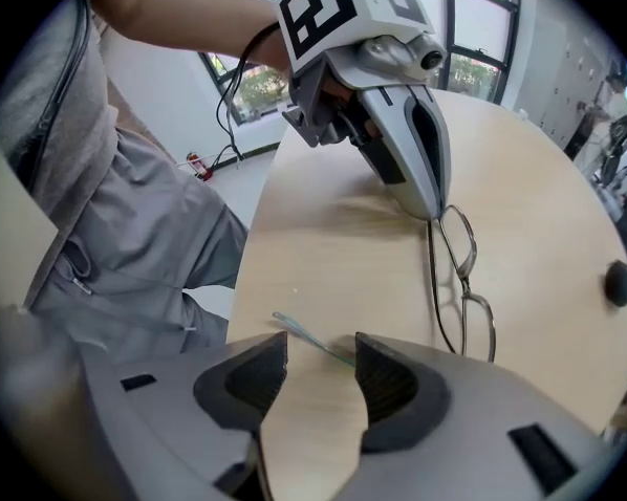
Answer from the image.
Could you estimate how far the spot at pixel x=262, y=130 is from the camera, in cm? 159.5 centimeters
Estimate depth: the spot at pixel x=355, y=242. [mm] 142 millimeters
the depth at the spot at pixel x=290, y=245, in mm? 161 millimeters
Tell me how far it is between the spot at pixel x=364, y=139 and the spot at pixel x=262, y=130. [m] 2.118 meters
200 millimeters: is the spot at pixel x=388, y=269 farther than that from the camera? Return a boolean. false
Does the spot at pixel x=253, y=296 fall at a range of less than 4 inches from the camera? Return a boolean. false
